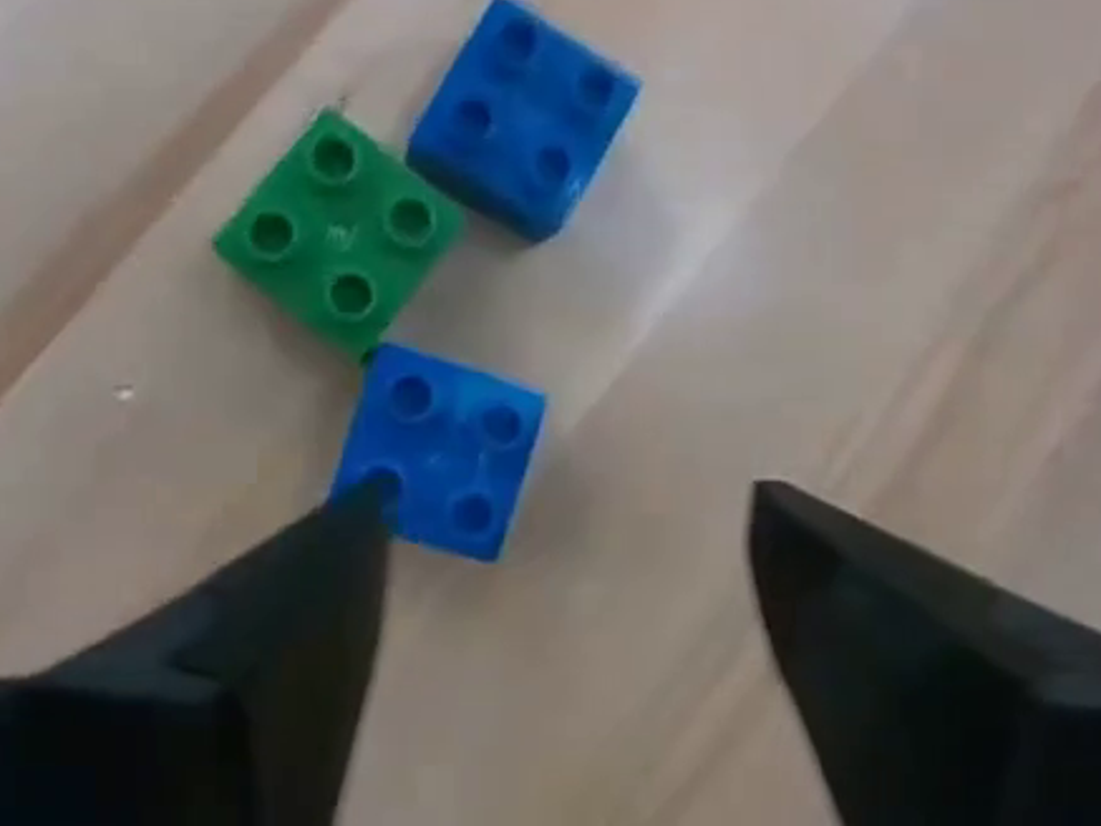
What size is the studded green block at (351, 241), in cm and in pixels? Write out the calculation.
True span ≈ 3.0 cm
Edges: (267, 175), (414, 291)
Span in pixels = √((414 − 267)² + (291 − 175)²) = 187 px
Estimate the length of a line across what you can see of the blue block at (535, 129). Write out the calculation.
True span ≈ 3.1 cm
Edges: (446, 74), (598, 168)
Span in pixels = √((598 − 446)² + (168 − 74)²) = 179 px
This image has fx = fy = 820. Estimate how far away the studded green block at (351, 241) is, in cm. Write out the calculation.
Depth = focal length × true span / span in pixels = 820 × 3.0 / 187 = 13.2 cm
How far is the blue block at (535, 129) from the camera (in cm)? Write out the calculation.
Depth = focal length × true span / span in pixels = 820 × 3.1 / 179 = 14.2 cm
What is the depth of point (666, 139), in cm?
17.1
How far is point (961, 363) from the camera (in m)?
0.183
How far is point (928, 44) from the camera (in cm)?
18.1
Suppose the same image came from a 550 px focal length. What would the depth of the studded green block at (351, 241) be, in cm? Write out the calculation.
Depth = focal length × true span / span in pixels = 550 × 3.0 / 187 = 8.8 cm
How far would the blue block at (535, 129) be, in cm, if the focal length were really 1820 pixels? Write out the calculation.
Depth = focal length × true span / span in pixels = 1820 × 3.1 / 179 = 31.5 cm
